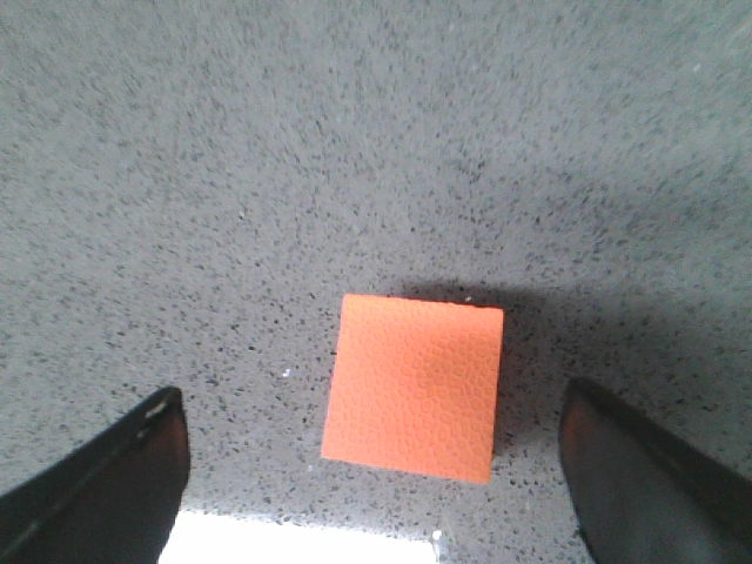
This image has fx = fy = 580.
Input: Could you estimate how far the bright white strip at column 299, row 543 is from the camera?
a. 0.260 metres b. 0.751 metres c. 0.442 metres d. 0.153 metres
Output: a.
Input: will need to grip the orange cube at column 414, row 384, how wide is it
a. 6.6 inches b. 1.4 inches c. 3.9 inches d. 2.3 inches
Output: d.
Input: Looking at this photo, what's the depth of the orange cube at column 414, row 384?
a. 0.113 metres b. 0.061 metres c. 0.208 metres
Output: c.
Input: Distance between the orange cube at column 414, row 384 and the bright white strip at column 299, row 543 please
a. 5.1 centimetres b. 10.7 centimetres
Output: b.
